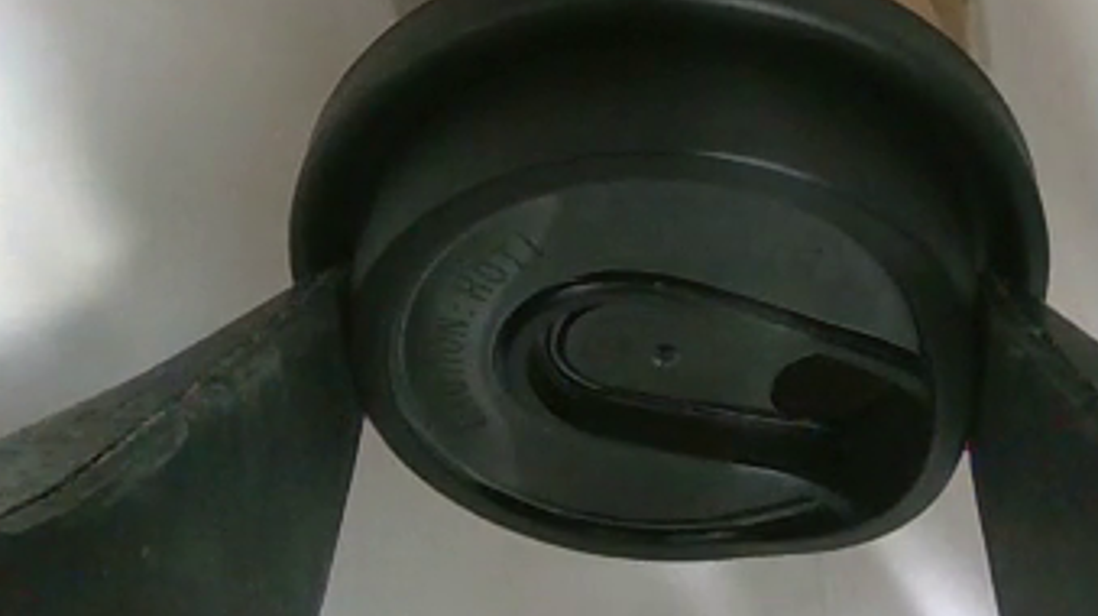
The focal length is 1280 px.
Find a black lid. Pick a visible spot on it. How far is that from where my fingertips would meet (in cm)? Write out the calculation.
Where the fingertips would meet: pixel (659, 307), depth ≈ 14.9 cm
Black lid: pixel (668, 205), depth ≈ 12.6 cm
Forward = object depth − fingertip depth = 12.6 − 14.9 = -2.3 cm
Right of the fingertips ≈ 0.2 cm
Down from the fingertips ≈ -1.3 cm
Straight-line distance = √(forward² + right² + down²) = √((-2.3)² + 0.2² + (-1.3)²) = 2.6 cm
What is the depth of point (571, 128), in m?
0.12
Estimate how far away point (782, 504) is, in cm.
15.2
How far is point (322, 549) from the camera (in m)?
0.13
